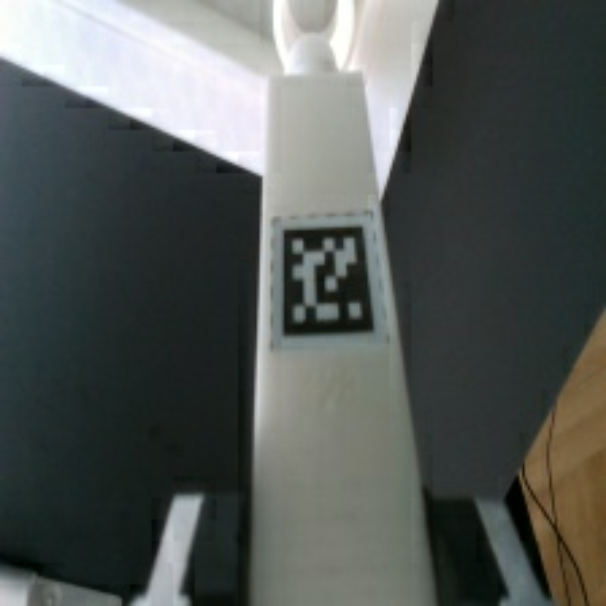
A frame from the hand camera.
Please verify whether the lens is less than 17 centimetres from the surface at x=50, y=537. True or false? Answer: False
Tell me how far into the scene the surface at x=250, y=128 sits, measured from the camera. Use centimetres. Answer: 19.2 centimetres
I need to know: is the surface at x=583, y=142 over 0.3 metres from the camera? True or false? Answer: False
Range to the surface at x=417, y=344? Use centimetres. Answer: 27.9 centimetres
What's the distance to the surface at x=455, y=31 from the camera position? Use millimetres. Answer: 206 millimetres
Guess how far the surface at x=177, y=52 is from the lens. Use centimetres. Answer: 18.0 centimetres
